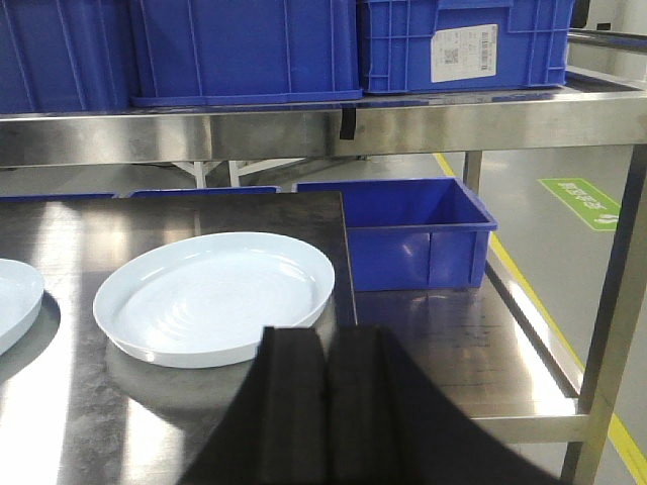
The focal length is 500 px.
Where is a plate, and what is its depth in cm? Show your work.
Location: (192, 303)
Edge pixels: (98, 323), (334, 276)
Size in the image = √((334 - 98)² + (323 - 276)²) = 241 px
Physical size ≈ 17.5 cm
Depth = focal length · physical size / size in the image = 500 · 17.5 / 241 = 36.3 cm
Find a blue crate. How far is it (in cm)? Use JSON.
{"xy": [419, 231], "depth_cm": 109.0}
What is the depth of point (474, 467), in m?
0.068
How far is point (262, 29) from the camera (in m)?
0.729
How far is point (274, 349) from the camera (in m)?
0.104
